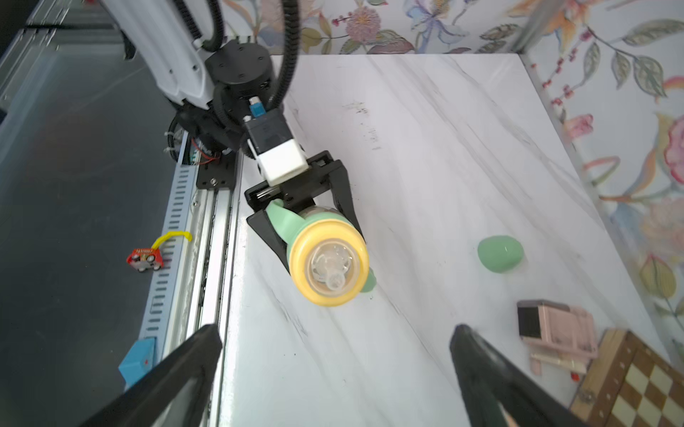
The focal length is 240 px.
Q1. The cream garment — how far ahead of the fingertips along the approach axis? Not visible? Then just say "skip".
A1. skip

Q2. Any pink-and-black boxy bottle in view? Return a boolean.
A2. True

